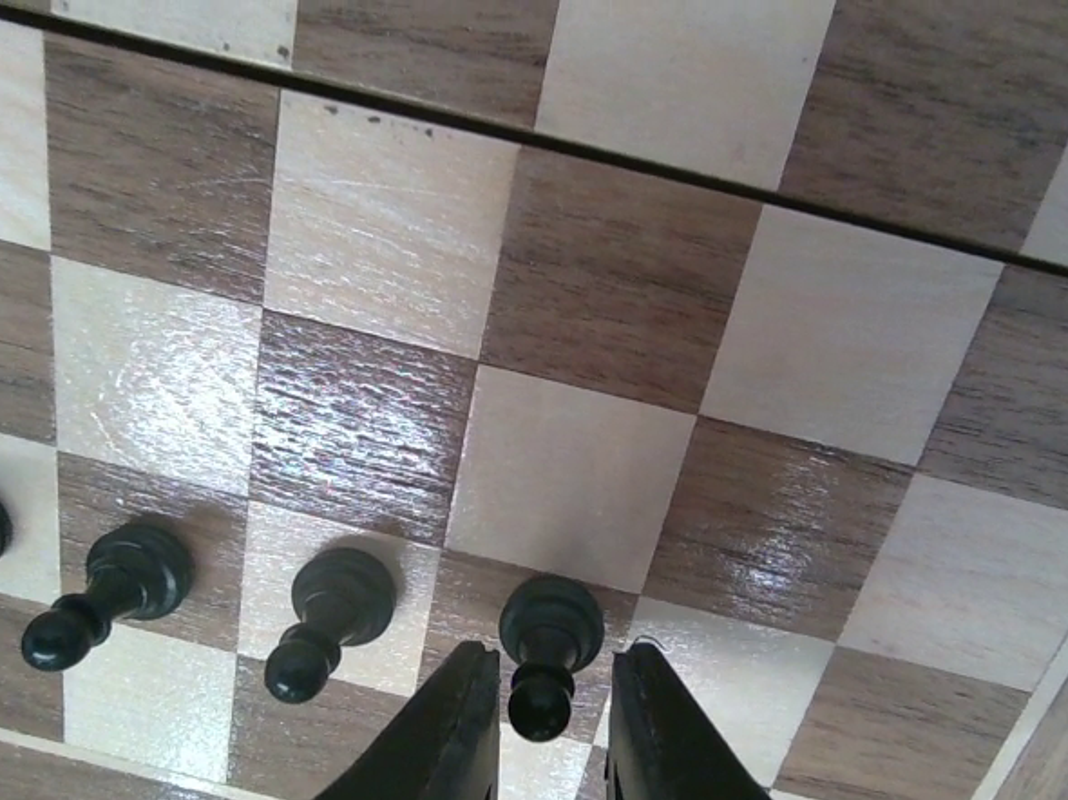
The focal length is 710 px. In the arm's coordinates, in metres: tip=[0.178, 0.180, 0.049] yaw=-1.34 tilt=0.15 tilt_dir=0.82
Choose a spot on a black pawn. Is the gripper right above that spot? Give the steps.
Black pawn: pixel (343, 592)
Going straight down, the gripper lands at: (562, 684)
Offset right in the image: about -0.033 m
Offset up in the image: about 0.008 m
Image right, in the arm's axes = (cos(yaw), sin(yaw)) = (cos(-1.34), sin(-1.34)) = (0.229, -0.973)
Image up, in the arm's axes = (-sin(yaw), cos(yaw)) = (0.973, 0.229)
Move = offset right * image right + offset up * image up = -0.033 * (0.229, -0.973) + 0.008 * (0.973, 0.229) = (0.000, 0.034) m
Target = tip + move = (0.178, 0.180) + (0.000, 0.034) = (0.178, 0.214) m
Length of the move = sqrt(0.000^2 + 0.034^2) = 0.034 m
Lined up (within 0.02 m)? 0.034 >= 0.02, so no
